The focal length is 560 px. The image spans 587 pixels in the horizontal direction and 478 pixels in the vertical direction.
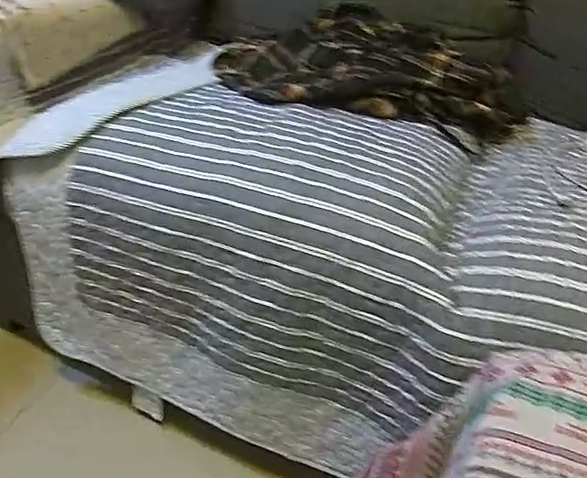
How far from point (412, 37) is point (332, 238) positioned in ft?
1.42

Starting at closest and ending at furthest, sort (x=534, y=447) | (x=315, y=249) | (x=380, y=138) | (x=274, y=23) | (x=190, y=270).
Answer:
(x=534, y=447)
(x=315, y=249)
(x=190, y=270)
(x=380, y=138)
(x=274, y=23)

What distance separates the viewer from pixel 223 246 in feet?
1.75

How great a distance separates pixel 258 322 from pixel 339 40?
1.482 ft

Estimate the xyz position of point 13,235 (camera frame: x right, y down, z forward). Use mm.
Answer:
(-373, -17, 692)

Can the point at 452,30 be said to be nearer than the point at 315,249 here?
No

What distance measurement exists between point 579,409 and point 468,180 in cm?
32.4

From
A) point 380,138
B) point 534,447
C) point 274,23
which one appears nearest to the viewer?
point 534,447

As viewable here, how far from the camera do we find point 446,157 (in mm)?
630

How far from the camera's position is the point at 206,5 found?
961 mm

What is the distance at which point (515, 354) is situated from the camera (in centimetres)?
41.4

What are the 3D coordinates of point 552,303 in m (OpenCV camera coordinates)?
(0.212, 0.047, 0.426)

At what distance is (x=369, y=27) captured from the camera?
0.77 meters

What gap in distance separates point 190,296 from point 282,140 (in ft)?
0.61

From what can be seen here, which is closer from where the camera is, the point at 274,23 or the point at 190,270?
the point at 190,270

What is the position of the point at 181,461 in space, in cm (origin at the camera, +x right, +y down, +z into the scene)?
(-14.6, 28.1, 67.4)

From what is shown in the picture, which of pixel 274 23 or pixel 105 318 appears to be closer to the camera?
pixel 105 318

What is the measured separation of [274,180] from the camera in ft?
1.72

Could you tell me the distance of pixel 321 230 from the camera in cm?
49.4

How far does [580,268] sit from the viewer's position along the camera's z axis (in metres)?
0.44

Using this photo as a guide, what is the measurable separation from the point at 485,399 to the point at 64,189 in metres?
0.49

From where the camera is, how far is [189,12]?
0.92 m

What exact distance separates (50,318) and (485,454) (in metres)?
0.60
